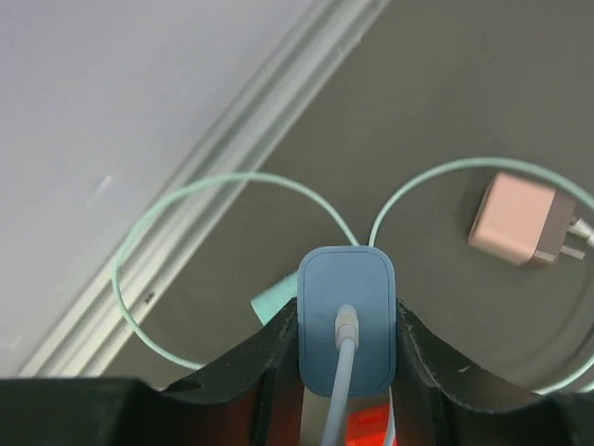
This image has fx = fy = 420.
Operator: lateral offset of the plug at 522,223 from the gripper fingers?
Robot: That's 0.093 m to the right.
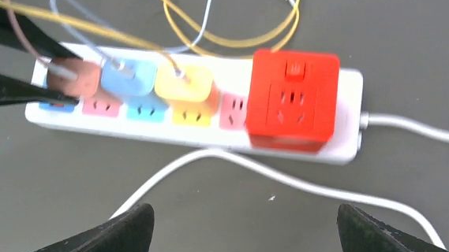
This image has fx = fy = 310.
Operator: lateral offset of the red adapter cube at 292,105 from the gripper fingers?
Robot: That's 0.031 m to the right.
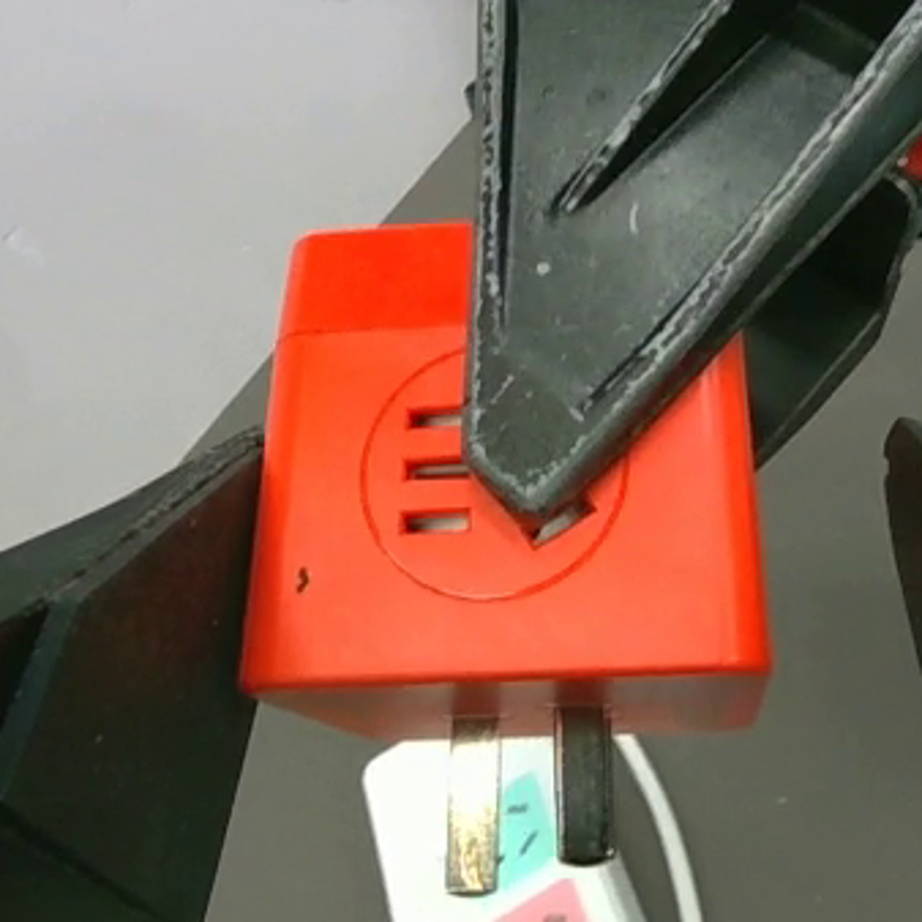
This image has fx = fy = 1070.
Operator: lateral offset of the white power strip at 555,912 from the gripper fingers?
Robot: That's 0.010 m to the left.
